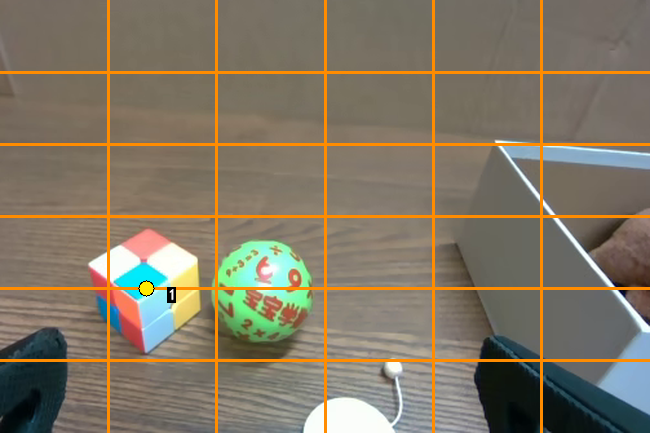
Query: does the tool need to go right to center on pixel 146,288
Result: Nope
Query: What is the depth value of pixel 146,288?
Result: It's about 9.8 inches away.
